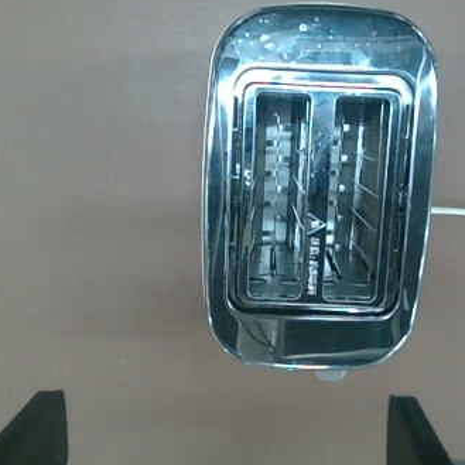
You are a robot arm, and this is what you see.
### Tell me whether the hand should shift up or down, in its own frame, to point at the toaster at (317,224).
up

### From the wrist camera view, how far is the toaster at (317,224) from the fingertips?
21.2 cm

